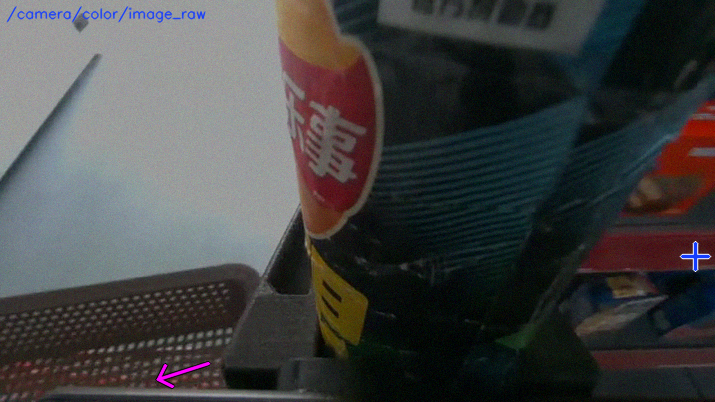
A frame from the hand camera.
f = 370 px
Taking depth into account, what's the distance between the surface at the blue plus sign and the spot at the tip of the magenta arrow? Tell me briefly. About 0.552 m apart.
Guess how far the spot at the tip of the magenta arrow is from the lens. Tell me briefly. Roughly 0.390 m.
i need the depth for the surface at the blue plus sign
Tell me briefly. It's about 0.339 m away.
